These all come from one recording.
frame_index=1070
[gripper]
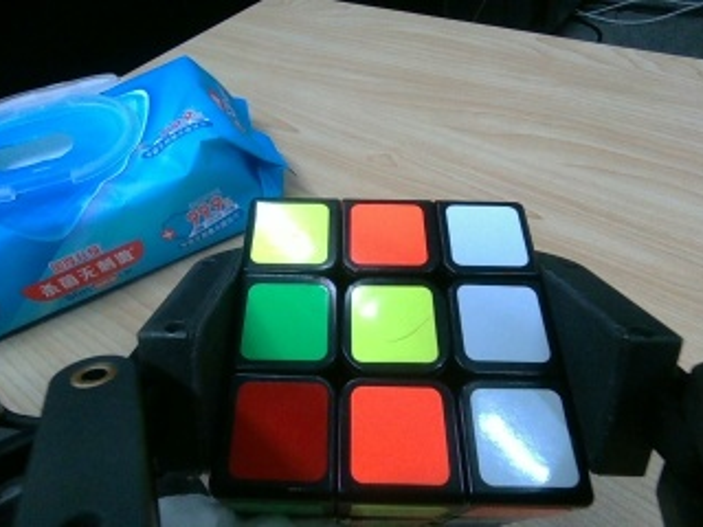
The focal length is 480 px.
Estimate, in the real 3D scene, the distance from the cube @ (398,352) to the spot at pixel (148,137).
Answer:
about 223 millimeters
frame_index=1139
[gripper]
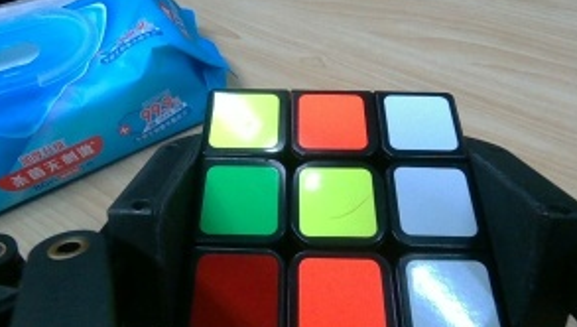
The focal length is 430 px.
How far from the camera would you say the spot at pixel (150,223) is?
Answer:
about 58 millimeters
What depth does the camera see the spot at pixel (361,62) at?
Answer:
about 295 millimeters
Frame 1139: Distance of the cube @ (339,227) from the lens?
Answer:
about 72 millimeters
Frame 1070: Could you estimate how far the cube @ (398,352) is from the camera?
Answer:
about 72 millimeters
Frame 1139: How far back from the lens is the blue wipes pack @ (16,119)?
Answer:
about 225 millimeters
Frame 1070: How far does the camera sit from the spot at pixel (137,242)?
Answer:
about 236 millimeters
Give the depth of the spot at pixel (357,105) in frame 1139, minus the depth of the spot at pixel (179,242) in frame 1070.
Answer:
-164 millimeters
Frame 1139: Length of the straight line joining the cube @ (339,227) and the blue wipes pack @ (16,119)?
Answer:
about 220 millimeters
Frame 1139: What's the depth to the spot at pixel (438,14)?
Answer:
about 317 millimeters
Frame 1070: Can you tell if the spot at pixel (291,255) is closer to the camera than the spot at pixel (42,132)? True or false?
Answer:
true
